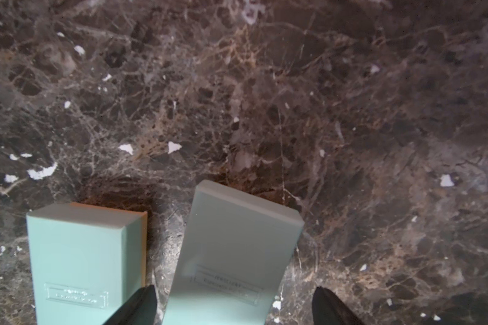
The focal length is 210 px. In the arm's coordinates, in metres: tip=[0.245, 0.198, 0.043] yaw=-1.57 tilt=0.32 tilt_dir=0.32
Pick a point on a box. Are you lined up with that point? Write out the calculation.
Box: pixel (243, 232)
Spot straight below the gripper: (235, 289)
Error right in the picture: about 0.004 m
Error up in the picture: about 0.028 m
Picture right, in the arm's axes = (cos(yaw), sin(yaw)) = (cos(-1.57), sin(-1.57)) = (0.001, -1.000)
Picture up, in the arm's axes = (-sin(yaw), cos(yaw)) = (1.000, 0.001)
Move = error right * picture right + error up * picture up = 0.004 * (0.001, -1.000) + 0.028 * (1.000, 0.001) = (0.028, -0.004) m
Target = tip + move = (0.245, 0.198) + (0.028, -0.004) = (0.273, 0.194) m
Length of the move = sqrt(0.028^2 + (-0.004)^2) = 0.028 m
Lined up (within 0.02 m)? 0.028 >= 0.02, so no
